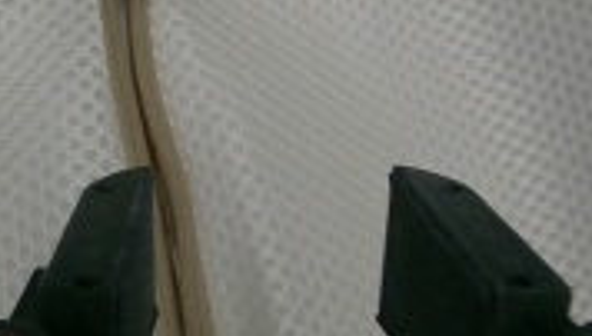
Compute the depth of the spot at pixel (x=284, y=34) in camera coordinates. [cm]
Around 17.9 centimeters.

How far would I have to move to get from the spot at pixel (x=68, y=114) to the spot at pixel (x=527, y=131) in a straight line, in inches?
Around 4.4 inches.

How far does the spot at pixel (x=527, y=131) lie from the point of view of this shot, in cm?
Around 18.7 centimeters.

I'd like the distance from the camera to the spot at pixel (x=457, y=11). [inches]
Around 7.5 inches.

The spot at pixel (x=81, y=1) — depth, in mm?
Around 166 millimeters.

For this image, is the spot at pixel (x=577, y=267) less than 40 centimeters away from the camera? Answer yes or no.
Yes.

